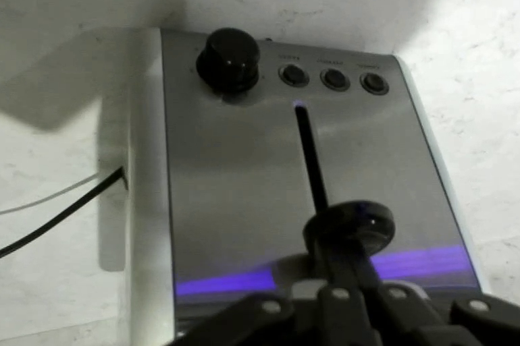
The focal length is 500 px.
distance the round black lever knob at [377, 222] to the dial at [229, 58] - 10 centimeters
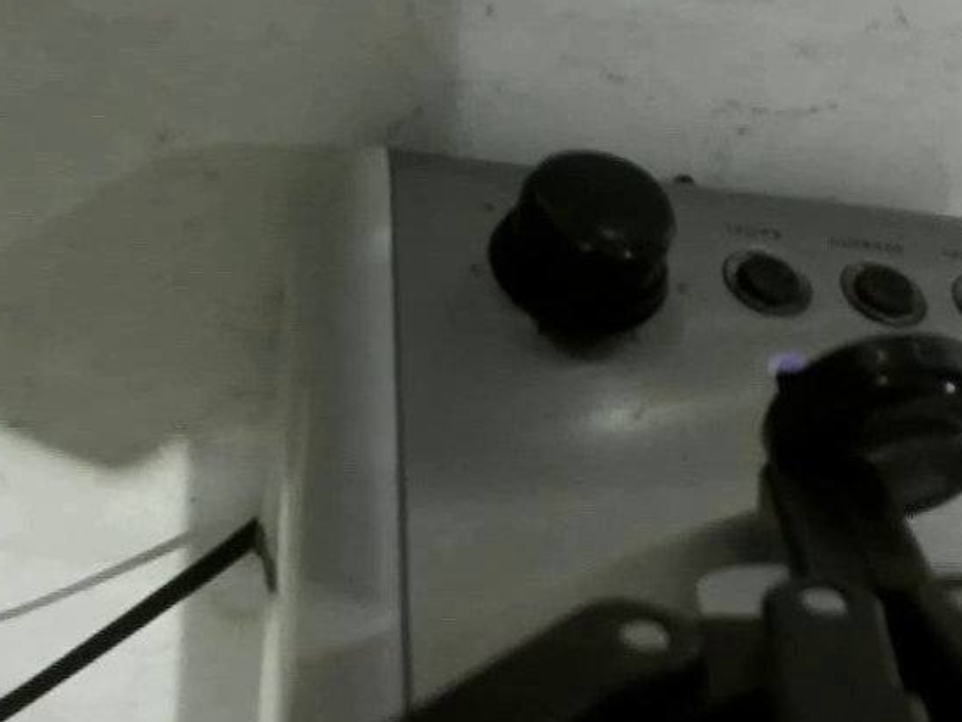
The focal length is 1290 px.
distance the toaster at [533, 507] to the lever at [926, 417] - 6 centimeters
